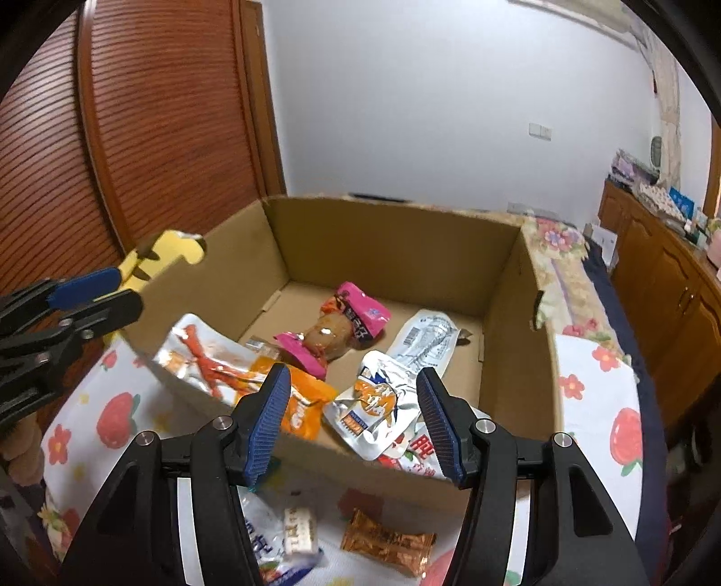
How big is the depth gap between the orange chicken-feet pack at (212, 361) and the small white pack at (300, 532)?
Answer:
Around 3.3 in
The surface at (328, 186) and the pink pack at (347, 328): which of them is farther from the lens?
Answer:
The surface at (328, 186)
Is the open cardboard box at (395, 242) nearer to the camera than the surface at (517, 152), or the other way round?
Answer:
The open cardboard box at (395, 242)
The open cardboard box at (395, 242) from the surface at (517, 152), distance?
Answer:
Around 71.9 in
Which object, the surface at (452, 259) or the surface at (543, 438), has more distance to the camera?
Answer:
The surface at (452, 259)
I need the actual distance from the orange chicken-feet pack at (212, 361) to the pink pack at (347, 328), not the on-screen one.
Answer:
Around 5.3 in
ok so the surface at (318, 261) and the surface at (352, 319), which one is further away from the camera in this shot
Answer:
The surface at (318, 261)
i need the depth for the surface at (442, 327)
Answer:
Around 10.8 in
